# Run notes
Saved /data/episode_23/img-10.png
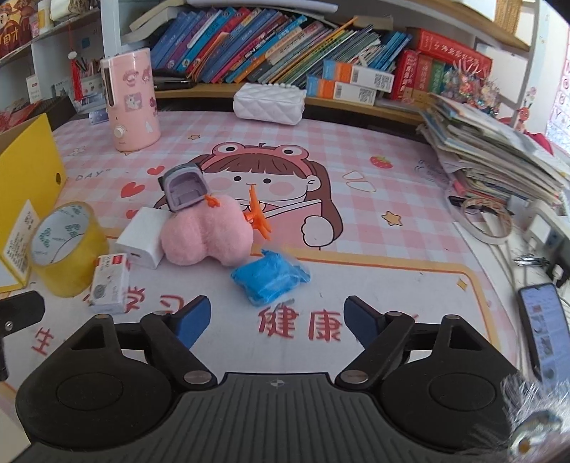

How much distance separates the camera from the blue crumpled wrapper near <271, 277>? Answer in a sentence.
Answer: The blue crumpled wrapper near <271, 277> has a depth from the camera of 19cm.
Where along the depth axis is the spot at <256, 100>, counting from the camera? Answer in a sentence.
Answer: From the viewpoint of this photo, the spot at <256, 100> is 41cm away.
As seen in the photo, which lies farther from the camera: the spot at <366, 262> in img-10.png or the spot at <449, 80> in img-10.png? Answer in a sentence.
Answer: Of the spot at <366, 262> in img-10.png and the spot at <449, 80> in img-10.png, the one farther from the camera is the spot at <449, 80> in img-10.png.
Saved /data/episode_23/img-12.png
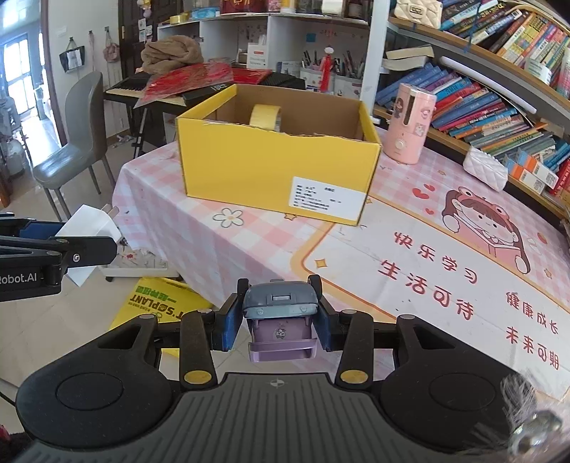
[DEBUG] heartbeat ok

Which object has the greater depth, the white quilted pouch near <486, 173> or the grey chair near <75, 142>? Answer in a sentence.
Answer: Comparing the grey chair near <75, 142> and the white quilted pouch near <486, 173>, the more distant object is the grey chair.
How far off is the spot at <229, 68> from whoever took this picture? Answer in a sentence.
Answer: Seen from the camera, the spot at <229, 68> lies at a depth of 79cm.
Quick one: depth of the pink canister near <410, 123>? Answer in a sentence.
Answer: The image puts the pink canister near <410, 123> at a depth of 44cm.
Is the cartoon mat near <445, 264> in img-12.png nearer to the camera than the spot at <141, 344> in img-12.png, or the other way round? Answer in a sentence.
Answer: The spot at <141, 344> in img-12.png and the cartoon mat near <445, 264> in img-12.png differ in depth, and the closer of them is the spot at <141, 344> in img-12.png.
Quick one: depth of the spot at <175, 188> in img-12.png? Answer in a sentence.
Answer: The camera sees the spot at <175, 188> in img-12.png at a depth of 37cm.
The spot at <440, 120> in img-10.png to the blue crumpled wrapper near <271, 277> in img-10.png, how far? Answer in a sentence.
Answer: The vector from the spot at <440, 120> in img-10.png to the blue crumpled wrapper near <271, 277> in img-10.png has a length of 39cm.
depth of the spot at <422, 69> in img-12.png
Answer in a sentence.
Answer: In camera coordinates, the spot at <422, 69> in img-12.png has a depth of 55cm.
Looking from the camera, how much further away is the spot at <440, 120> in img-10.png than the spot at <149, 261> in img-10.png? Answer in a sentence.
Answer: Relative to the camera, the spot at <440, 120> in img-10.png is deeper than the spot at <149, 261> in img-10.png by 14cm.
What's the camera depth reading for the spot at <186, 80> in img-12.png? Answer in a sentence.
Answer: The camera is separated from the spot at <186, 80> in img-12.png by 77cm.
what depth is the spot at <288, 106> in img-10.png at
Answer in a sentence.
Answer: The spot at <288, 106> in img-10.png appears at a camera distance of 41cm.
